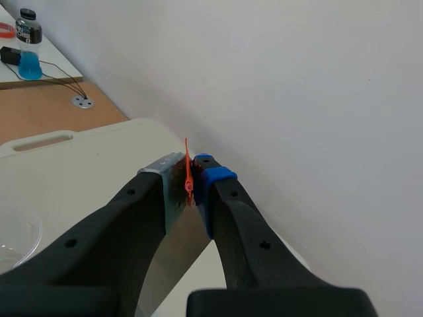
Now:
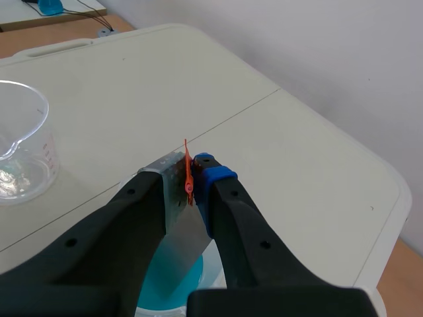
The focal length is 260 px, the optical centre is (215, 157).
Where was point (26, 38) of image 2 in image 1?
[0, 99]
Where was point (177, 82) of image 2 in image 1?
hidden
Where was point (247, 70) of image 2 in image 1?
hidden
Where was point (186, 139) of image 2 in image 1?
hidden
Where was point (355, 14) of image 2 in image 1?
[283, 136]
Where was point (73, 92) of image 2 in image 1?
[51, 188]
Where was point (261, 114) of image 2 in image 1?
hidden
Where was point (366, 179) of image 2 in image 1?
hidden
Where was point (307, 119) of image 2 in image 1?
hidden
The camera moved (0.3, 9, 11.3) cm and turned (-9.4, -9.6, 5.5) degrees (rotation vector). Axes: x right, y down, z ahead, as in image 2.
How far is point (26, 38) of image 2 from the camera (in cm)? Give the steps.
Match in image 1: (0, 99)
Lens distortion: too large to triangulate
Depth ~ 73.5 cm
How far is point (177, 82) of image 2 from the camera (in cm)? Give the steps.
Match in image 1: hidden, so can't triangulate
Depth ~ 41.8 cm
